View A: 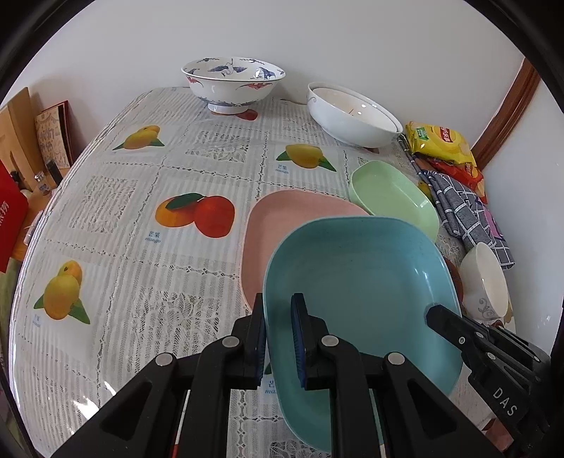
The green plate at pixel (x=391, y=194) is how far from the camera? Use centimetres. 30.2
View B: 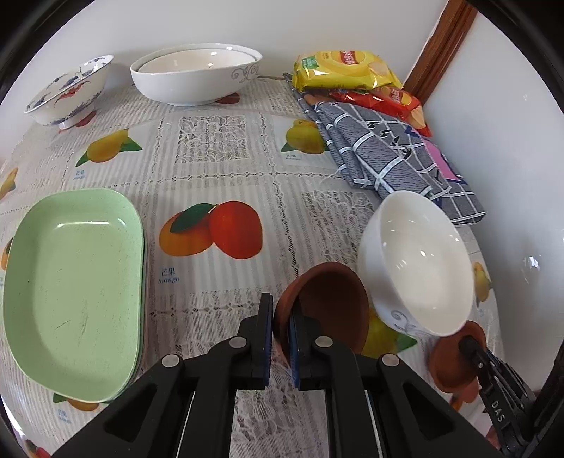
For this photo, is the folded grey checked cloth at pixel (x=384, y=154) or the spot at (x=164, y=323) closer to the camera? spot at (x=164, y=323)
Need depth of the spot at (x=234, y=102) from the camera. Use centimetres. 26.2
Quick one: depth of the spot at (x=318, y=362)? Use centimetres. 7.0
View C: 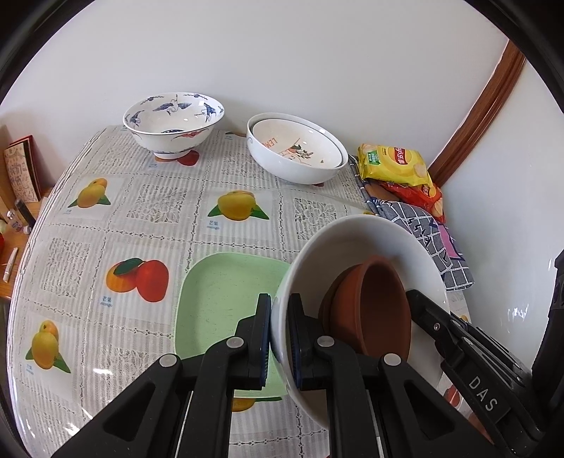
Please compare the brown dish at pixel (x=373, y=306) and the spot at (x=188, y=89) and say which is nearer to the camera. brown dish at pixel (x=373, y=306)
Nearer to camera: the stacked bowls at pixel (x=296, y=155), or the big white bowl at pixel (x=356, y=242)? big white bowl
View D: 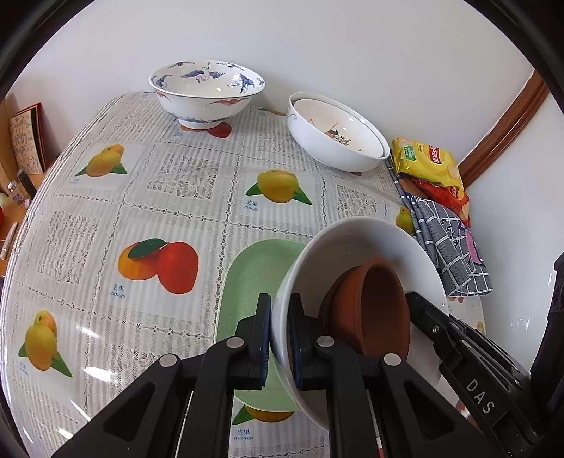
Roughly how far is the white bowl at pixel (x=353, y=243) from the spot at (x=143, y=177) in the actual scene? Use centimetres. 24.4
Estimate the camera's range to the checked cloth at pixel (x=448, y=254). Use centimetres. 27.9
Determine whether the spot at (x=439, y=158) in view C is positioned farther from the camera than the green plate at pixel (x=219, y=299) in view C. Yes
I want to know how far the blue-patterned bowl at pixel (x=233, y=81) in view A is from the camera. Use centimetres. 23.3
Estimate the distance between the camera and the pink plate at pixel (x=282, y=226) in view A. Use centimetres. 19.9
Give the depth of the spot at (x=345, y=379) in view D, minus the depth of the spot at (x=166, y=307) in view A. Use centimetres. -9.9
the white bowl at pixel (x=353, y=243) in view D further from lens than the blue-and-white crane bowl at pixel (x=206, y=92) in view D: No
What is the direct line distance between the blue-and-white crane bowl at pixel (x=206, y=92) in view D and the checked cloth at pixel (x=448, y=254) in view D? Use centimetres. 50.6
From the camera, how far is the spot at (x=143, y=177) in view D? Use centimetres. 21.8
